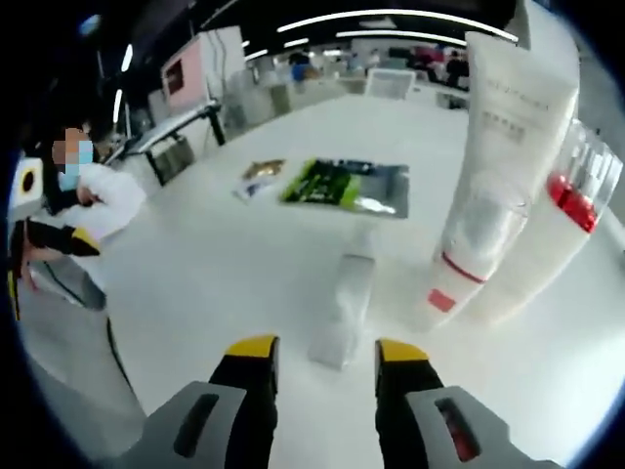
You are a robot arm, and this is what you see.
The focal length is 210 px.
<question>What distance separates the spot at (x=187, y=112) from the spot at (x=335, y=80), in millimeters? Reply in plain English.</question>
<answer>The distance separating the spot at (x=187, y=112) and the spot at (x=335, y=80) is roughly 2219 mm.</answer>
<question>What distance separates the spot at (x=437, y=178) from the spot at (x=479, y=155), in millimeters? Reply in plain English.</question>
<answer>The distance separating the spot at (x=437, y=178) and the spot at (x=479, y=155) is roughly 224 mm.</answer>
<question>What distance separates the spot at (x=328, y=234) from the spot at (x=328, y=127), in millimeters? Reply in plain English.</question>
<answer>The distance separating the spot at (x=328, y=234) and the spot at (x=328, y=127) is roughly 373 mm.</answer>
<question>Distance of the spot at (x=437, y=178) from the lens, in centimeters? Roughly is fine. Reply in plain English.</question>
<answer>In this image, the depth of the spot at (x=437, y=178) is roughly 27 cm.</answer>
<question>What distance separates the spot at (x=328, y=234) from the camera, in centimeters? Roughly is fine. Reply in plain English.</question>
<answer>Measured from the camera, the spot at (x=328, y=234) is 21 cm away.</answer>
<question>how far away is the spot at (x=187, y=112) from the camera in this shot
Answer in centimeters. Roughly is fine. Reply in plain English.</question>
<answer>The spot at (x=187, y=112) is at a depth of 40 cm.</answer>
